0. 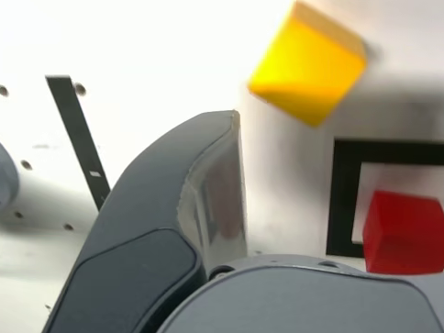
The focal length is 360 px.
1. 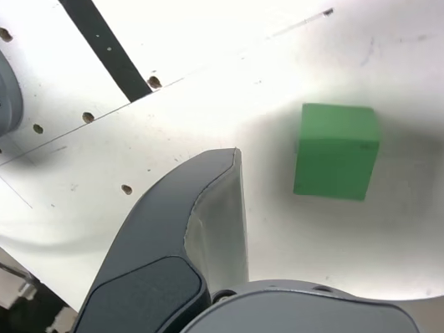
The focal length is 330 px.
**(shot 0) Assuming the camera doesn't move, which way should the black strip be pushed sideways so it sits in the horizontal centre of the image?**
right

